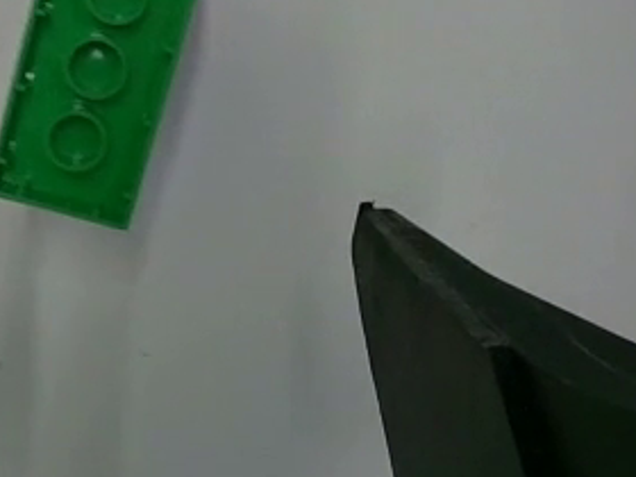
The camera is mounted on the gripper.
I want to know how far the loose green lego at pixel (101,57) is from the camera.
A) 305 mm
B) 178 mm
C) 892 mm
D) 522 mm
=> B
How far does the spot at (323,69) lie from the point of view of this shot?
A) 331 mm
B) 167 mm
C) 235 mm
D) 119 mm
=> C
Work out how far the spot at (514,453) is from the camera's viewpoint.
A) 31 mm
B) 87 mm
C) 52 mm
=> B
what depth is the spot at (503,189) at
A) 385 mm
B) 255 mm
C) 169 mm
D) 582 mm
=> B
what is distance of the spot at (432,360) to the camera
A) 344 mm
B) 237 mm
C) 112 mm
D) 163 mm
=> C
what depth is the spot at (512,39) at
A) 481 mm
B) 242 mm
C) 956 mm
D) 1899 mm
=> B
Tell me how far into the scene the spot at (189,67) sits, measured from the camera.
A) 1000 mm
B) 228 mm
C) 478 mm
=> B
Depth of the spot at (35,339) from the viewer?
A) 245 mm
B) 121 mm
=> A
